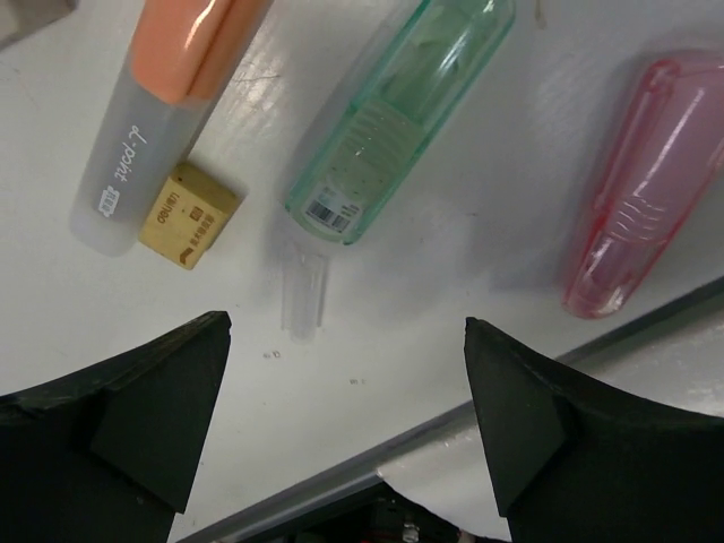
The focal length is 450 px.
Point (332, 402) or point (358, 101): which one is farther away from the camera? point (332, 402)
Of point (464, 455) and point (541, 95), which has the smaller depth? point (541, 95)
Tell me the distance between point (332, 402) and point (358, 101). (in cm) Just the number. 15.2
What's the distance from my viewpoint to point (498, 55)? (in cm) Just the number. 11.4
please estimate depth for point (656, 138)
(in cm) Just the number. 11.2
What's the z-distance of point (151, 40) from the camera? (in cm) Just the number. 10.9
